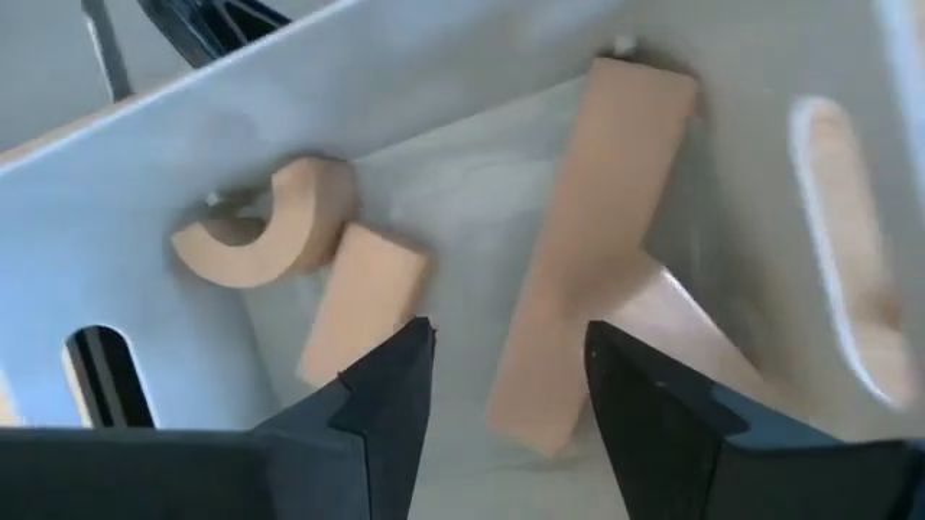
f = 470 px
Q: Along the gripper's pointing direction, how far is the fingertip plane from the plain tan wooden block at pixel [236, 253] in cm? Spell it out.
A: five centimetres
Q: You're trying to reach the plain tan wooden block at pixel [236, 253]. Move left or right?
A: left
